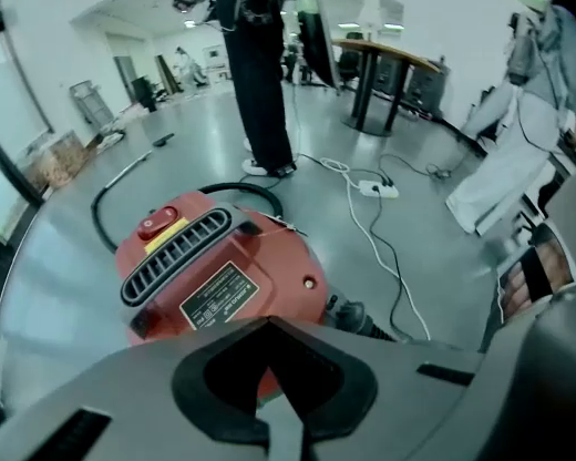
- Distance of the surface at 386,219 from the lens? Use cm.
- Depth: 79.3 centimetres.
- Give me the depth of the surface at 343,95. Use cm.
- Close to 236.5 centimetres.
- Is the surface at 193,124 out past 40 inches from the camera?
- Yes
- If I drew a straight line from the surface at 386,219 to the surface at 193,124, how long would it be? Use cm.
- approx 195.6 centimetres
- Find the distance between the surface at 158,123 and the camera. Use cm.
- Close to 163.7 centimetres.
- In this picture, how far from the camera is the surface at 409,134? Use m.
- 1.587 metres or so.
